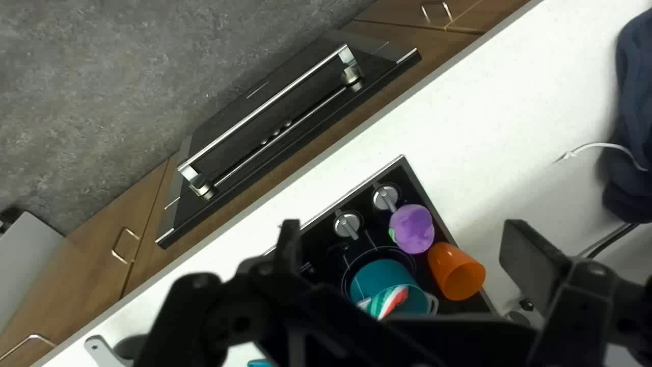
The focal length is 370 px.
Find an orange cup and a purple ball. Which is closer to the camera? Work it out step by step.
Orange cup: at (458, 271), depth ≈ 61.7 cm
Purple ball: at (410, 220), depth ≈ 55.2 cm
Comparison: 55.2 < 61.7
Closer: purple ball
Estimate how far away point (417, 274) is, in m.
0.641
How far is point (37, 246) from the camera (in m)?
1.269
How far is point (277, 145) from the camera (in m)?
0.699
